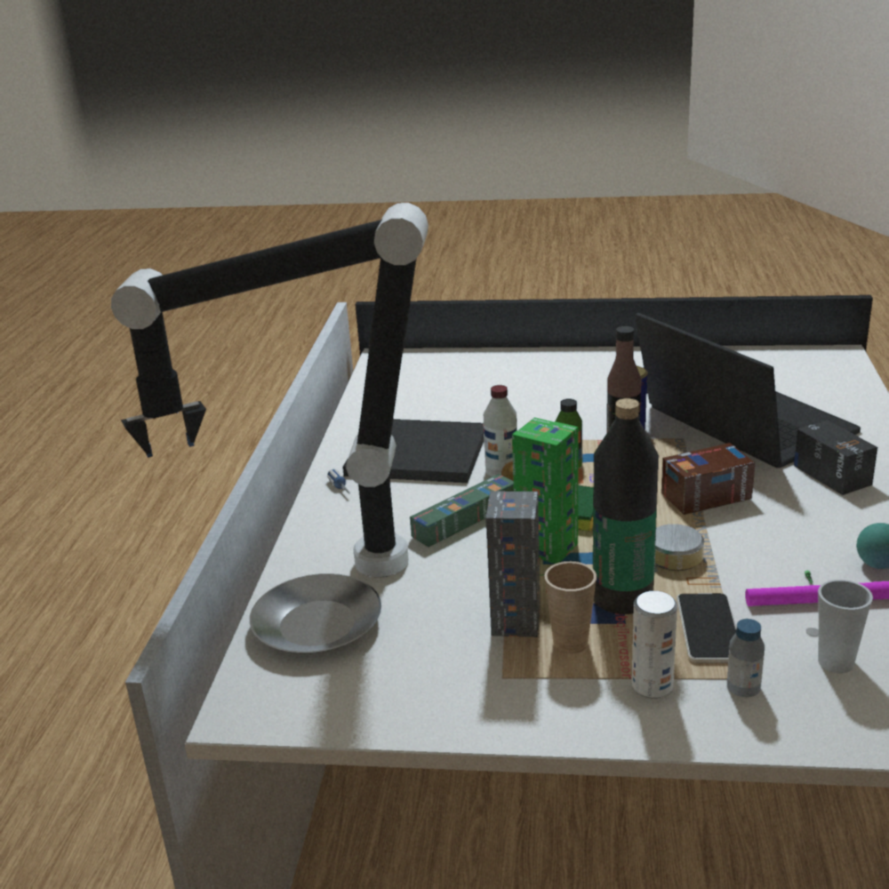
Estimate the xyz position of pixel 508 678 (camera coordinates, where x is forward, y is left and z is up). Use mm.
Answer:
(1466, -84, -310)

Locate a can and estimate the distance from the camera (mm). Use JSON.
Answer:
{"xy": [653, 644], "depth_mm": 1369}

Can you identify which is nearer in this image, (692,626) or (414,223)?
(414,223)

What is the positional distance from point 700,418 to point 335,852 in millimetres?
1064

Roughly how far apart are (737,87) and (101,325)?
3626mm

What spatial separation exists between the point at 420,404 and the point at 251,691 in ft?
2.909

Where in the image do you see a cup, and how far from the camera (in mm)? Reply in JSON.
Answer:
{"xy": [841, 623], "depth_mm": 1395}

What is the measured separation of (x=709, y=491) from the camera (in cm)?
179.4

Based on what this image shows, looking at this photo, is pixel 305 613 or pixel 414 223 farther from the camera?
pixel 305 613

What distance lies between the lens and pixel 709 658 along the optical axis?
1465mm

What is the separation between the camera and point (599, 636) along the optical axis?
1.531m

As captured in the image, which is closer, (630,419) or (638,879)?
(630,419)

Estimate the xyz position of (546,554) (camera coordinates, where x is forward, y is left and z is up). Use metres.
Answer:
(1.696, -0.156, -0.168)

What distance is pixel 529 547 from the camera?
1.469 metres

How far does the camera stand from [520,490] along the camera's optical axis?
65.79 inches

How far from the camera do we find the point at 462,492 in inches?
71.88

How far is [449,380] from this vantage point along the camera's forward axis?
2323 millimetres

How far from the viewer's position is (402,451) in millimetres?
2010

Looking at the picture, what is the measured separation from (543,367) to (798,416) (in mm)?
548
